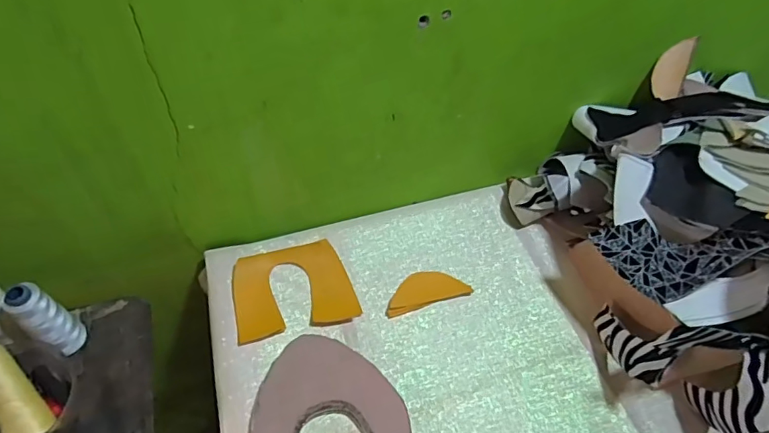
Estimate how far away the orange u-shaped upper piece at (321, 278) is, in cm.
63.4
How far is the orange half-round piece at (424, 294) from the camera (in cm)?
64.9
